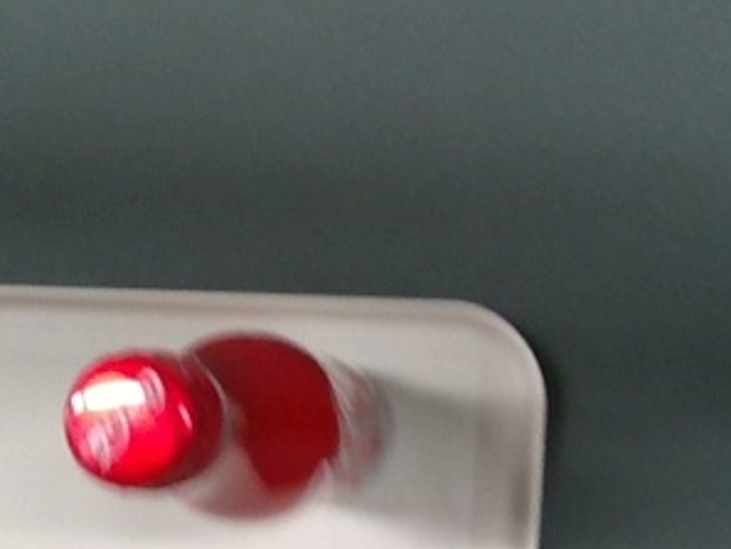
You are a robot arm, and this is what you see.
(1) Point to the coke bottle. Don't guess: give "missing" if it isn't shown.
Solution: (220, 419)
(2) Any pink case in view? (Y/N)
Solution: N.
